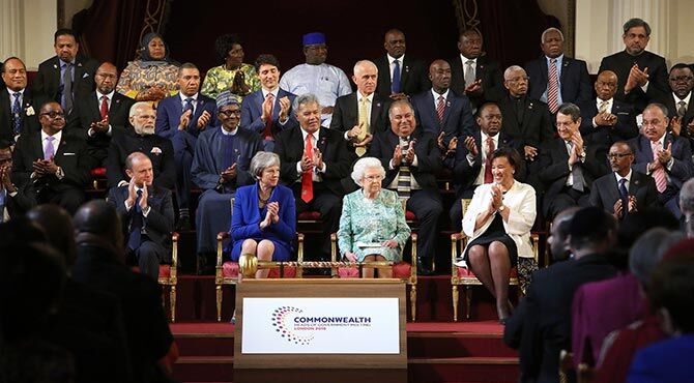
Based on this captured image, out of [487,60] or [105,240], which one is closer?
[105,240]

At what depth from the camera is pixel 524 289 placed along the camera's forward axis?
17482mm

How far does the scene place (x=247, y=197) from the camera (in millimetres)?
17650

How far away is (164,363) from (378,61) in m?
12.5

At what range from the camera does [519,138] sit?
65.6 feet

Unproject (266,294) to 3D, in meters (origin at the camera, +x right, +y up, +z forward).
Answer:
(-0.47, -0.60, 15.35)

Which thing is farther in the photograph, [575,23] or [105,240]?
[575,23]

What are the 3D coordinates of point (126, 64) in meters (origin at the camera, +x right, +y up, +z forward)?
(-2.10, 1.21, 25.19)

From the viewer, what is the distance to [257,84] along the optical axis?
71.9 ft

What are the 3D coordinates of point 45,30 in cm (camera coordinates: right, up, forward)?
(-278, 148, 2429)

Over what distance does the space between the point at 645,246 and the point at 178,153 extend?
1194 centimetres

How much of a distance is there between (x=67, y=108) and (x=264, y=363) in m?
6.81

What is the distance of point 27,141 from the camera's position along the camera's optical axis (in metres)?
20.0

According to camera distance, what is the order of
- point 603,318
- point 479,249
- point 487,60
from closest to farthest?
point 603,318, point 479,249, point 487,60

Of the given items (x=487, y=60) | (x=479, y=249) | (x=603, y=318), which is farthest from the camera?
(x=487, y=60)

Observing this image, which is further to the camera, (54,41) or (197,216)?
(54,41)

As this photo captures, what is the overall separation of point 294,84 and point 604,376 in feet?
46.5

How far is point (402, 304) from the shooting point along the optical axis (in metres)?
15.4

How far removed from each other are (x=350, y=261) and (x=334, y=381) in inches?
94.2

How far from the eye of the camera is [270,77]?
67.3ft

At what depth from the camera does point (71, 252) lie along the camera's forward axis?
8.33 metres

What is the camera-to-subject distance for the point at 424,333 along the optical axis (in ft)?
53.6

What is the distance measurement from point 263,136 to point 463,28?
224 inches
